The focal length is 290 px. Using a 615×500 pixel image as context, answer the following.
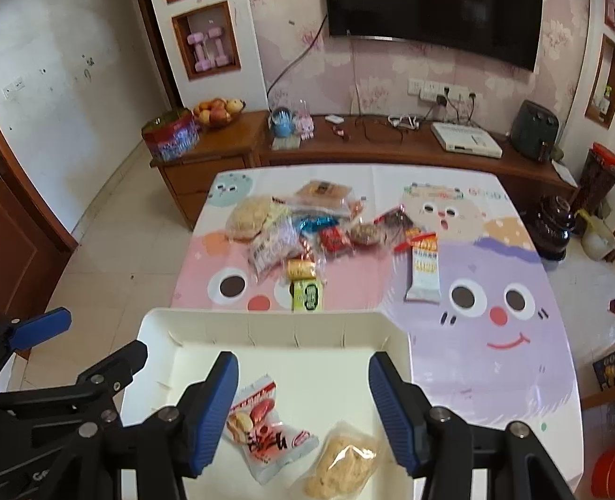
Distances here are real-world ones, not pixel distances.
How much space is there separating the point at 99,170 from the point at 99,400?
8.061 feet

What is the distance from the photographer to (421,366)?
325mm

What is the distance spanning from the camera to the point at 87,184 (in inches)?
67.29

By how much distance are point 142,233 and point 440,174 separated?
1.621 m

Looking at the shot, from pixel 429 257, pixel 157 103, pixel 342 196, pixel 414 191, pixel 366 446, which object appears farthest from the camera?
pixel 157 103

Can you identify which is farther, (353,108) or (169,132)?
(353,108)

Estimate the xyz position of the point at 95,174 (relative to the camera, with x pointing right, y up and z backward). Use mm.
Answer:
(-1669, 656, -1785)

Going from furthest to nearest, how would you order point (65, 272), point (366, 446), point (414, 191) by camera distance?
point (65, 272) → point (414, 191) → point (366, 446)

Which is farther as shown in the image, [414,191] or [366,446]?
[414,191]

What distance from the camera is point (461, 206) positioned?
1.660 ft

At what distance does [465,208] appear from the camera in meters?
0.503

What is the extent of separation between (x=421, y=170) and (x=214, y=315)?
20.34 inches

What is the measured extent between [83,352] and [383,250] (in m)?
1.472

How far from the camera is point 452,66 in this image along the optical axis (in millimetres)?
1122

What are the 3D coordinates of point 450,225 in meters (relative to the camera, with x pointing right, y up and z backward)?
(0.259, 0.050, -0.476)

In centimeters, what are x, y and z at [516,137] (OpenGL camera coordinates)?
(113.7, 65.9, -118.6)

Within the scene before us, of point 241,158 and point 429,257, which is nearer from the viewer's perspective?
point 429,257

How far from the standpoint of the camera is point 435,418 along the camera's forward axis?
0.068 meters

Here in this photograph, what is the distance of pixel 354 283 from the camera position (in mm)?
417

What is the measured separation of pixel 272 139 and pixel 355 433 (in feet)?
4.258

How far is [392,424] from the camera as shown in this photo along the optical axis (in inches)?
3.07

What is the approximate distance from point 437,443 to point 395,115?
163.1 cm

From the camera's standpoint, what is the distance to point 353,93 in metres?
1.345
